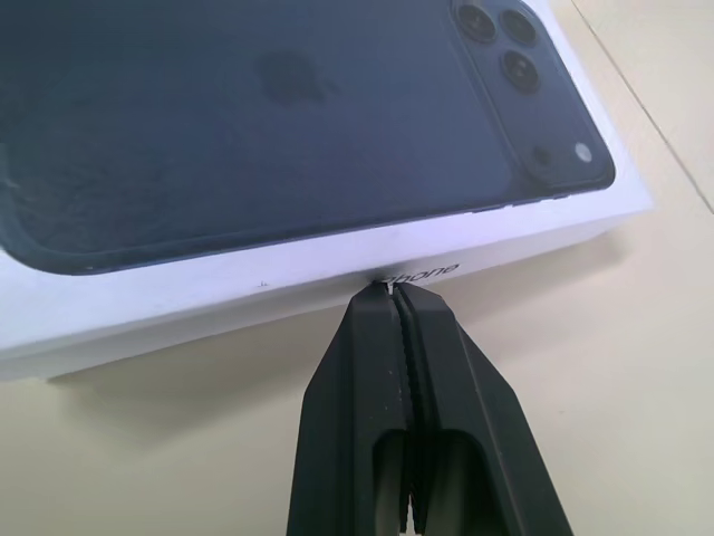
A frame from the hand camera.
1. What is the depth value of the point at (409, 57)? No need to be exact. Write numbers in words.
Eleven centimetres.
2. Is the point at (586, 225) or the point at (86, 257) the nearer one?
The point at (86, 257).
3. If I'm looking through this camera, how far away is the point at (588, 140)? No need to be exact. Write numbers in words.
Thirteen centimetres.
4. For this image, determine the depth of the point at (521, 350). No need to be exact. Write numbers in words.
Thirteen centimetres.
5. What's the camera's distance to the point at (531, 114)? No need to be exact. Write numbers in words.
Twelve centimetres.
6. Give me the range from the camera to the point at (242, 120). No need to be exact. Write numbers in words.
Nine centimetres.
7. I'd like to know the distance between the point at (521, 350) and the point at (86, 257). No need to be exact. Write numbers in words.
Eleven centimetres.
